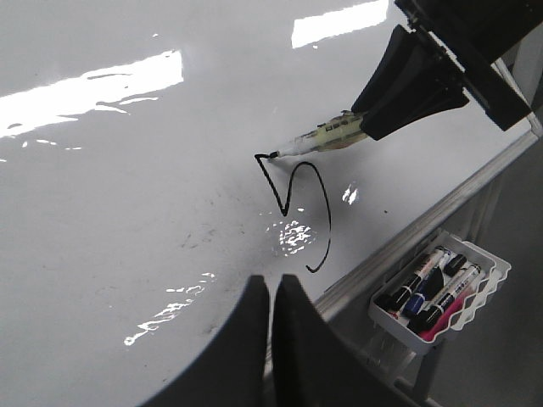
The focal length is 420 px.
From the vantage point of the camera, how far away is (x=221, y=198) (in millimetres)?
316

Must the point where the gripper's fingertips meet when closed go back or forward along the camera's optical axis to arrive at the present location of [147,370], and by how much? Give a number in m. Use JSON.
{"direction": "forward", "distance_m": 0.139}

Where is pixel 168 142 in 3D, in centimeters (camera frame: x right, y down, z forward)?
(-7.6, -3.2, 30.8)

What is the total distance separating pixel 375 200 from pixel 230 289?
17.4cm

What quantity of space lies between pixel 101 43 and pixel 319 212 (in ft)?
0.701

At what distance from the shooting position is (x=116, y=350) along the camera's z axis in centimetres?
25.0

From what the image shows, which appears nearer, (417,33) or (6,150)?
(6,150)

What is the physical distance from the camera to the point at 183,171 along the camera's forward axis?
307 mm

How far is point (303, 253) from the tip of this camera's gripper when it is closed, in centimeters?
22.5

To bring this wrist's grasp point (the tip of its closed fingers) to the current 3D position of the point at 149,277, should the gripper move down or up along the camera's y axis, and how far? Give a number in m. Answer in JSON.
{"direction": "down", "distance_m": 0.026}

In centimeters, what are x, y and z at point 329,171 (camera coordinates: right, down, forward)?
(5.3, -1.4, 38.1)

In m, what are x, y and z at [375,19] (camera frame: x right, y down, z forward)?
(0.120, -0.194, 0.489)

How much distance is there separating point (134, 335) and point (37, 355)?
0.051 m

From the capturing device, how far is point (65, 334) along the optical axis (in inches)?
9.45

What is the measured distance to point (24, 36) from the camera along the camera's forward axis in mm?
277

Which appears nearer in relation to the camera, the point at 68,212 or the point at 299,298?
the point at 299,298

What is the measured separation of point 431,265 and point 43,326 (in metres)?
0.488

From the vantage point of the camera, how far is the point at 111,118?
0.956 feet

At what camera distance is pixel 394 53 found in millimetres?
301

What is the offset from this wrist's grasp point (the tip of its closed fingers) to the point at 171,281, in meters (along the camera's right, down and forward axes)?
(-0.066, 0.030, 0.162)

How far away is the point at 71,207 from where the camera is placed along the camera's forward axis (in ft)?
0.859

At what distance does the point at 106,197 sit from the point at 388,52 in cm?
22.3

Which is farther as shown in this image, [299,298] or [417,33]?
[417,33]

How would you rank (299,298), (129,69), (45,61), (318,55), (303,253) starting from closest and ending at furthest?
(299,298), (45,61), (129,69), (303,253), (318,55)

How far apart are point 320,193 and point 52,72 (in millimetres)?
223

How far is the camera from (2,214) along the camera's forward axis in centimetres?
24.2

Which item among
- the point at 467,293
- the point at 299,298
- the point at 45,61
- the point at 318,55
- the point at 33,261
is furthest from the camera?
the point at 467,293
